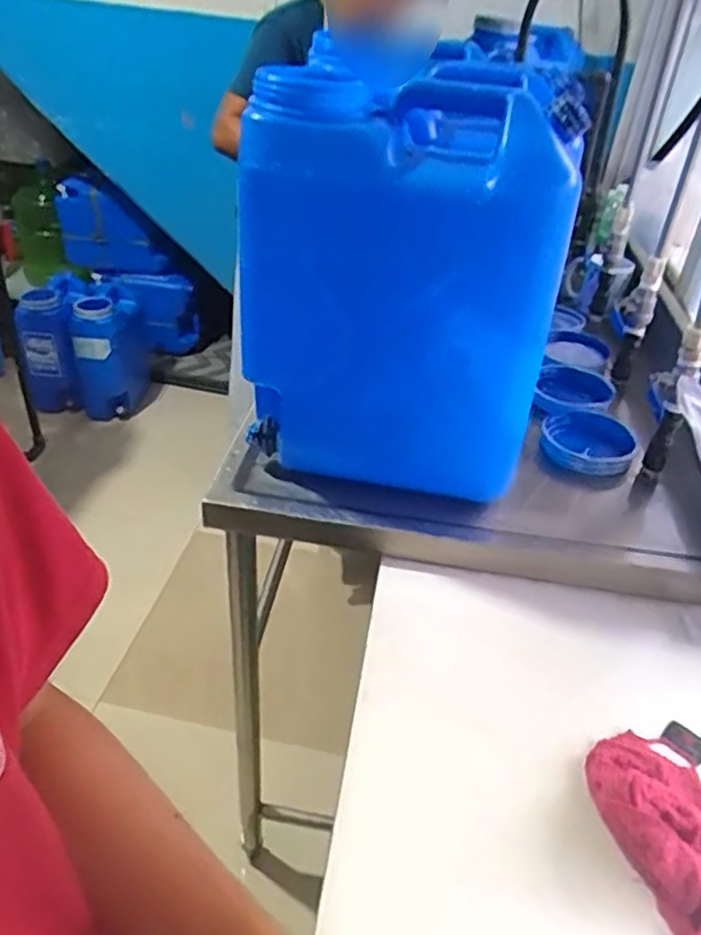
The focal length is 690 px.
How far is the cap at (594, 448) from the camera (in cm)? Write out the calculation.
Edge pixels: (539, 444), (637, 444)
Actual size ≈ 13.1 cm
Size in pixels = 637 - 539 = 98 px
Distance = focal length × actual size / size in pixels = 690 × 13.1 / 98 = 92.2 cm
